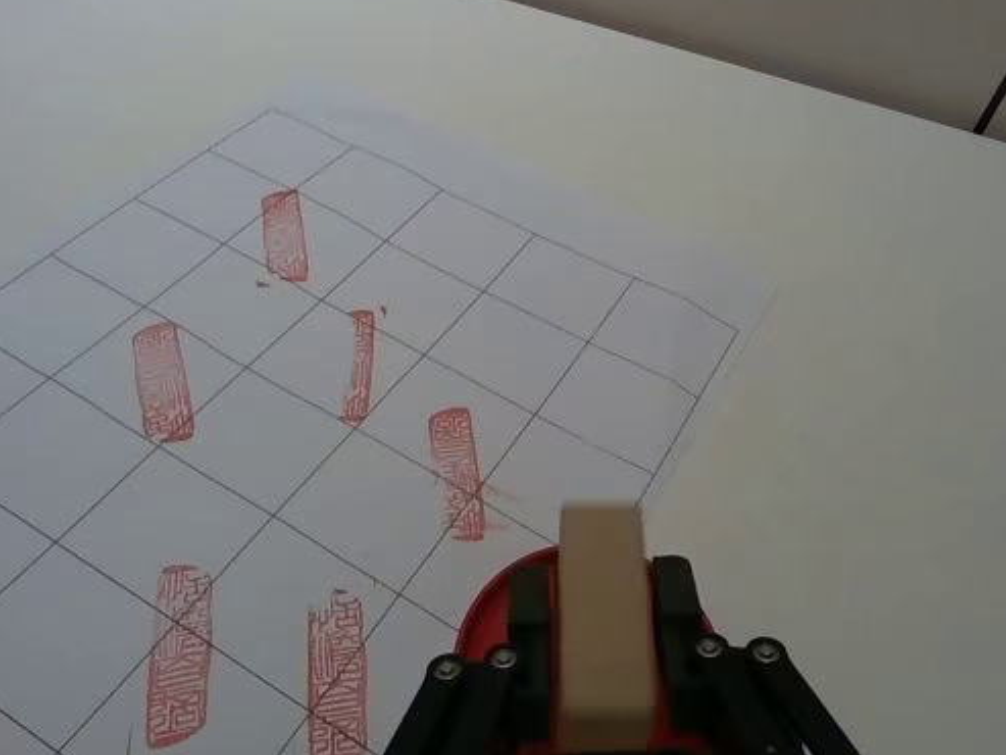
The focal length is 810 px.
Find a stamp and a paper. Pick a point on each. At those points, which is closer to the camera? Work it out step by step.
Stamp: pixel (180, 656), depth ≈ 19.4 cm
Paper: pixel (247, 435), depth ≈ 23.2 cm
Comparison: 19.4 < 23.2
Closer to the camera: stamp
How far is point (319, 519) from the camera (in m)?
0.22
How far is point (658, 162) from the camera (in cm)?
32.7
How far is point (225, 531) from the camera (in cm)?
21.4
